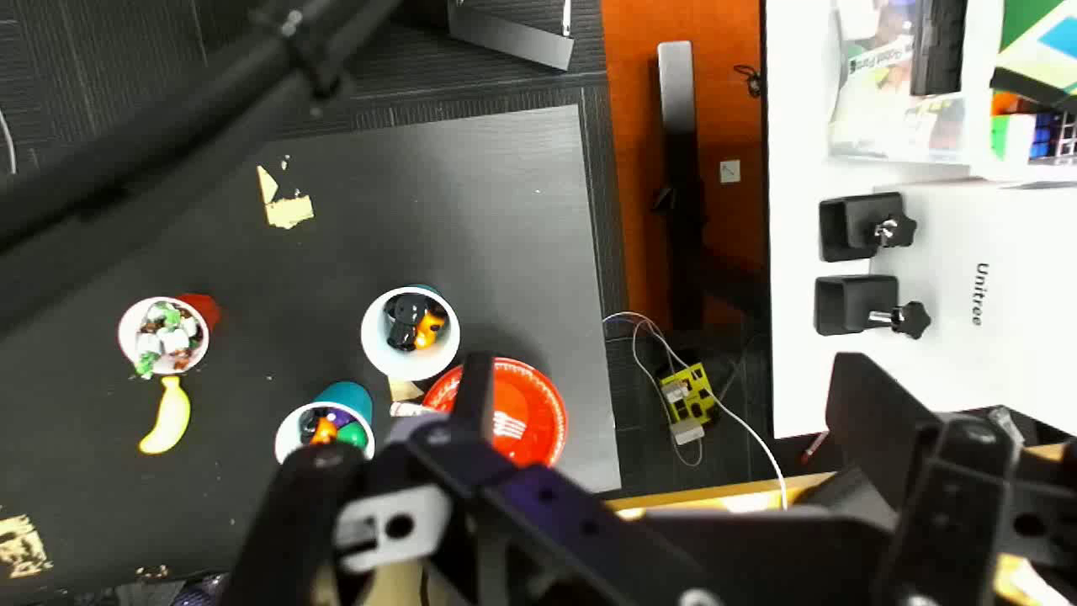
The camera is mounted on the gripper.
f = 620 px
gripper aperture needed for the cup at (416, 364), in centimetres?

10.5 centimetres.

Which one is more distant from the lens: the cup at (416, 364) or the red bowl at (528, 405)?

The red bowl.

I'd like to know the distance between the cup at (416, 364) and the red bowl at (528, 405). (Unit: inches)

7.1 inches.

